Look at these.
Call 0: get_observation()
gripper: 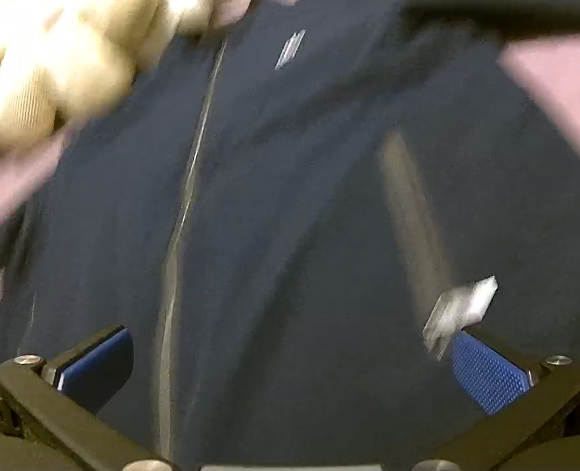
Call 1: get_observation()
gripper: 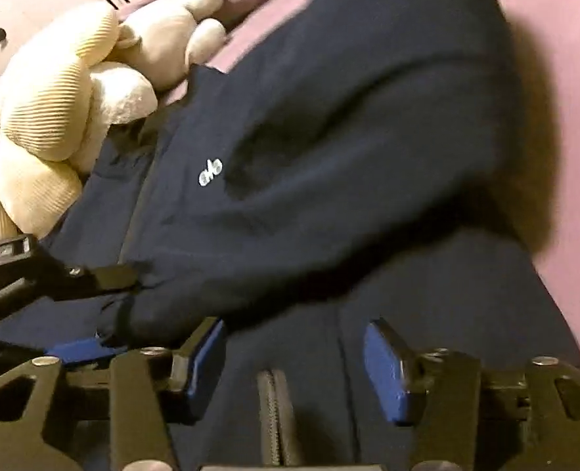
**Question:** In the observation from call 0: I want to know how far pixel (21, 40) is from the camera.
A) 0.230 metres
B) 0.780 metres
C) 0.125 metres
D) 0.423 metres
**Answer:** B

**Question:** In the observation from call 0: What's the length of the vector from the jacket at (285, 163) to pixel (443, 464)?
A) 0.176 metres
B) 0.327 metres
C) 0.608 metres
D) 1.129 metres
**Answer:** B

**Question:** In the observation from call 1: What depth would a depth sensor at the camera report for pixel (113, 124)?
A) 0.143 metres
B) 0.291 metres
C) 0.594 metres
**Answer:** C

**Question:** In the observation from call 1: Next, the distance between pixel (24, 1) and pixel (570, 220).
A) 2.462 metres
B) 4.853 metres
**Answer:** A

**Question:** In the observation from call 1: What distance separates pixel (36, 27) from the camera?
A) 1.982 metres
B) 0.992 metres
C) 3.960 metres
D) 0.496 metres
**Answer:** A

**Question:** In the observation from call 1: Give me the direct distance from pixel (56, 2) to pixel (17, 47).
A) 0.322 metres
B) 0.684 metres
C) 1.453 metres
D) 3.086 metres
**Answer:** A

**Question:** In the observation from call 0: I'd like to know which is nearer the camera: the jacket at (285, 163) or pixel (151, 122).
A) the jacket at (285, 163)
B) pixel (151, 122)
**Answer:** A

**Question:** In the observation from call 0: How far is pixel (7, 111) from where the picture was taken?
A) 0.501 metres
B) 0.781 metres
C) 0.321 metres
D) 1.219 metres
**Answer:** B

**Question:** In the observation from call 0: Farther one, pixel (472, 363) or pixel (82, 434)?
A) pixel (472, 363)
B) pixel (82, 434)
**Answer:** A

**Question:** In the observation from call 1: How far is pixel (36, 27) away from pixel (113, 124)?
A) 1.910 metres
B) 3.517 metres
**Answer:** A

